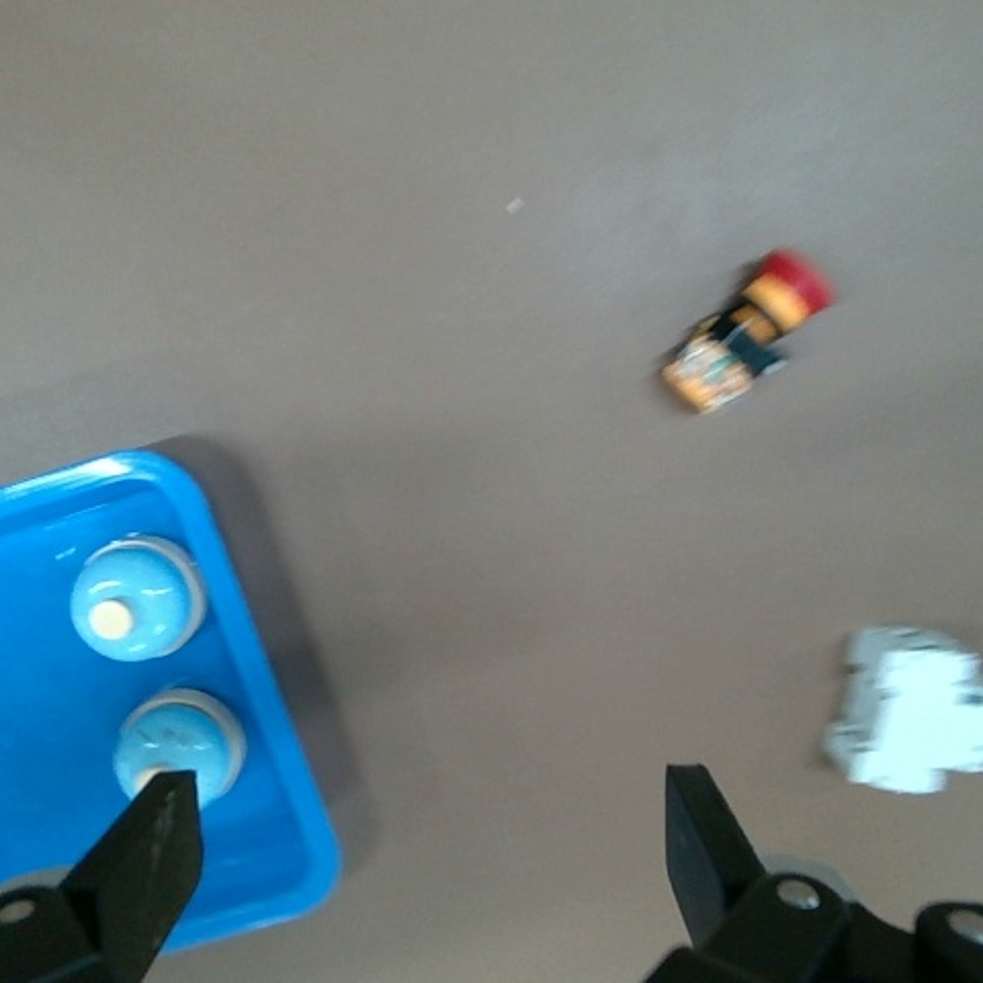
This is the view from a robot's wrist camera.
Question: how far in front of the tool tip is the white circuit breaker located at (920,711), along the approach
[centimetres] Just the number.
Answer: 22.2

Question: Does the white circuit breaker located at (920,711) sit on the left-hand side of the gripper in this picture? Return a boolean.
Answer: false

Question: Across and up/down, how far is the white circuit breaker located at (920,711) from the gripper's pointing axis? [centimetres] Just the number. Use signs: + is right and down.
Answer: 23.3, 7.6

